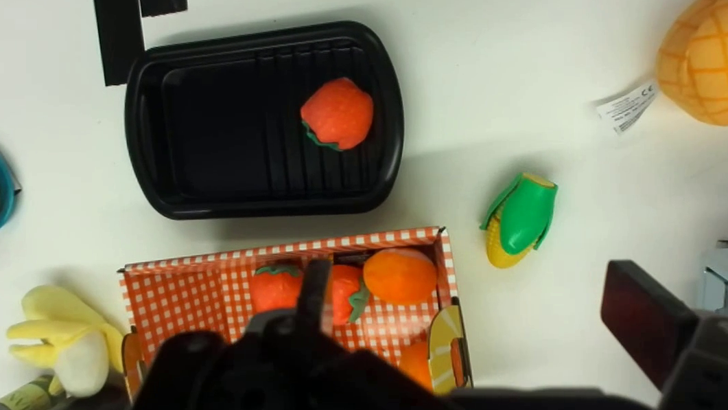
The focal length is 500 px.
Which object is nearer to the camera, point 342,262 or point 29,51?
point 342,262

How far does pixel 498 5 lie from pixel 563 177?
0.145 meters

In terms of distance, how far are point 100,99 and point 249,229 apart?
0.200 m

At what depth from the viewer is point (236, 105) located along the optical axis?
1.520ft

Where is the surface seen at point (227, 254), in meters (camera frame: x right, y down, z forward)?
(-0.100, 0.037, 0.371)

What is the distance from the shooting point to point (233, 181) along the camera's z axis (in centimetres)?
47.4

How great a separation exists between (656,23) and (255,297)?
1.242ft

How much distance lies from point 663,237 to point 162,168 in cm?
43.6

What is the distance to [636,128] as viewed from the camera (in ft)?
1.252

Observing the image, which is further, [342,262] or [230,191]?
[230,191]

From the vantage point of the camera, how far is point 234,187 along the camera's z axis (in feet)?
1.558

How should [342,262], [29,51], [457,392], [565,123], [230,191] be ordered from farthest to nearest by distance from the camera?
[29,51], [230,191], [342,262], [565,123], [457,392]

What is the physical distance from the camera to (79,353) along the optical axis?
0.491 m

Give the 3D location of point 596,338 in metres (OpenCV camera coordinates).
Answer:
(0.191, 0.110, 0.410)

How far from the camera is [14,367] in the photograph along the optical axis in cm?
58.0

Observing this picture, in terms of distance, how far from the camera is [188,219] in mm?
467

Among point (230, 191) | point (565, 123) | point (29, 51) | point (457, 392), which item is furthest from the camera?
point (29, 51)

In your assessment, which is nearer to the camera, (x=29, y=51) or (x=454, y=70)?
(x=454, y=70)

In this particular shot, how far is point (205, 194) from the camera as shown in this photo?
0.483 m

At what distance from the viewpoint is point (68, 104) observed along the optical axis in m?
0.512

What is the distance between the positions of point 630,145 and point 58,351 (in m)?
0.547

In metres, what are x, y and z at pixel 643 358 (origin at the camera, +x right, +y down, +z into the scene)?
(0.075, 0.042, 0.135)

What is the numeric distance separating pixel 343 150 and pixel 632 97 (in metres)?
0.228
